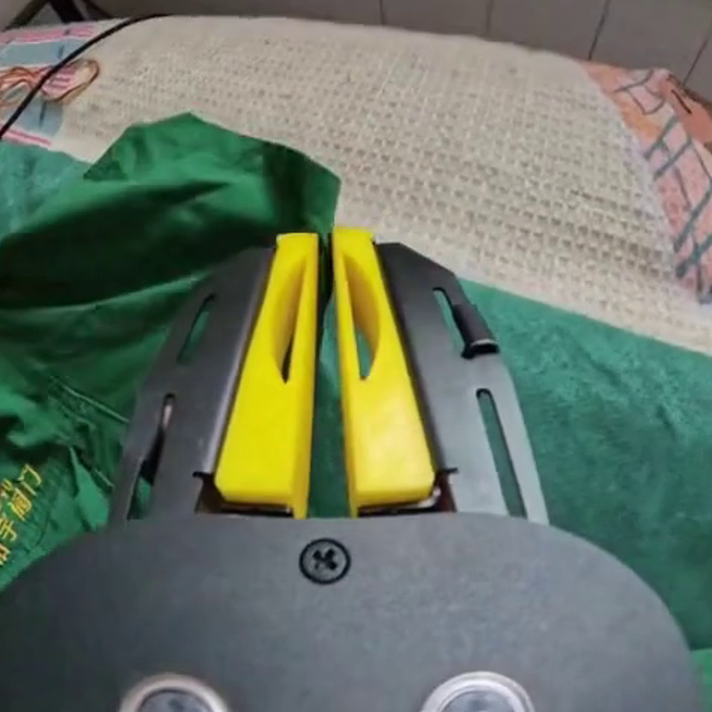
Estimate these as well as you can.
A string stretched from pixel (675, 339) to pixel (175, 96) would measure 51.5 cm.
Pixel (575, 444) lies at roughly 22.9 cm from the camera.
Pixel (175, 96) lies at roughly 36.4 cm from the camera.
